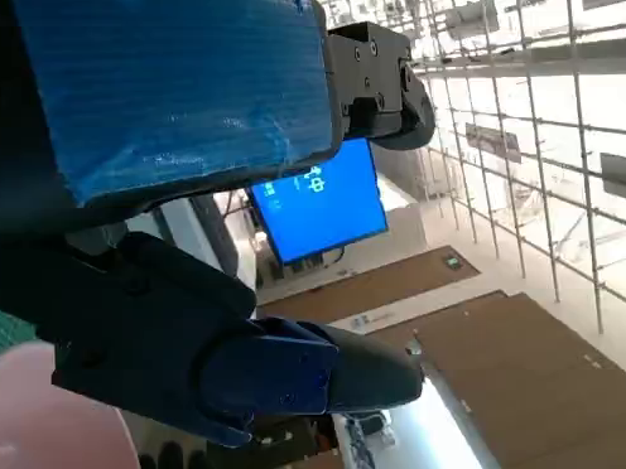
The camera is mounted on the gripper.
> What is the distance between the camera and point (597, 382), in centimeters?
250.0 centimeters.
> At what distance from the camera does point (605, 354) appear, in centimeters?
268.0 centimeters.
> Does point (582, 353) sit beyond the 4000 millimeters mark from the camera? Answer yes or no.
No.
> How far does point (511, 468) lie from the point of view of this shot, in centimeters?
That's 217.4 centimeters.
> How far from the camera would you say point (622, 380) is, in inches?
The depth is 97.5 inches.
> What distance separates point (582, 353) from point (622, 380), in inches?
About 11.0 inches apart.
